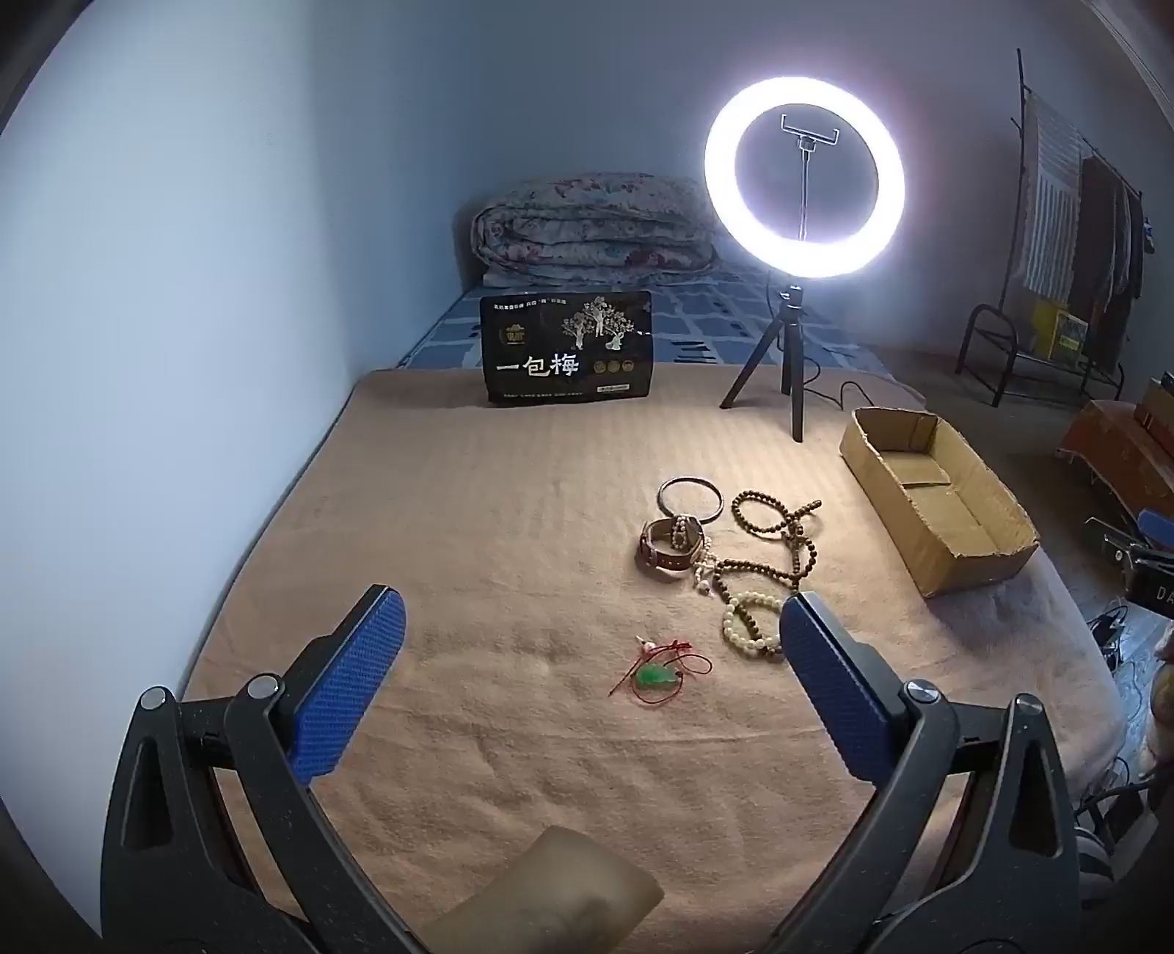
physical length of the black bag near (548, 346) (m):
0.233
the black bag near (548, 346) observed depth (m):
0.595
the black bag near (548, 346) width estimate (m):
0.150
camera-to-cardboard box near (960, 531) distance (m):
0.387
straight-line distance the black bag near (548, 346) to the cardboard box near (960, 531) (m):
0.578
